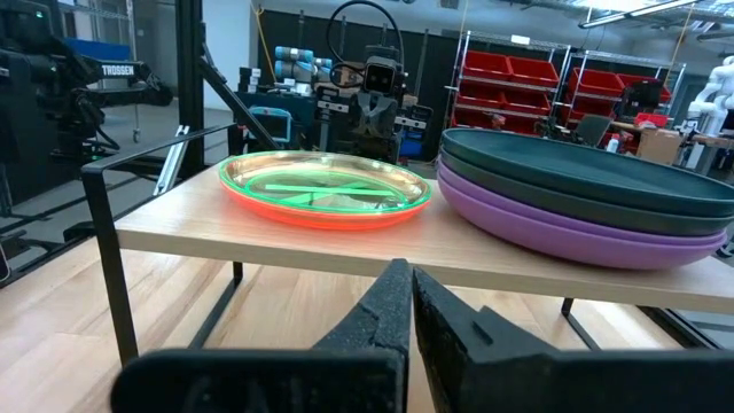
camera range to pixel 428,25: 4.044 meters.
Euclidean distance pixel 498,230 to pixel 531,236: 0.021 meters.
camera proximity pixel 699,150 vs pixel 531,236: Pixel 531,236.
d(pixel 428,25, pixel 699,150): 2.717 meters.
